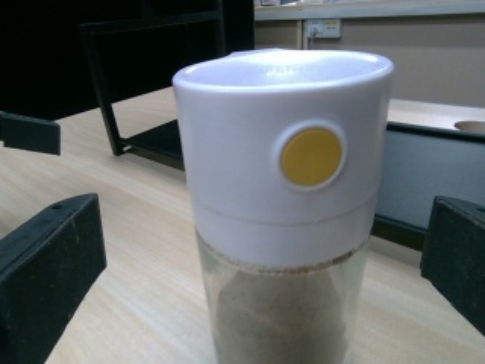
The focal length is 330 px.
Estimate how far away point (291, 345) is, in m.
0.111
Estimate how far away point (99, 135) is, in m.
0.454
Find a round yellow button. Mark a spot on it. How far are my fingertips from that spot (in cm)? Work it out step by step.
Where the fingertips would meet: pixel (256, 201), depth ≈ 11.2 cm
Round yellow button: pixel (311, 153), depth ≈ 7.7 cm
Forward = object depth − fingertip depth = 7.7 − 11.2 = -3.5 cm
Right of the fingertips ≈ 1.0 cm
Down from the fingertips ≈ -1.3 cm
Straight-line distance = √(forward² + right² + down²) = √((-3.5)² + 1.0² + (-1.3)²) = 3.9 cm
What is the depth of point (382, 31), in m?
1.487
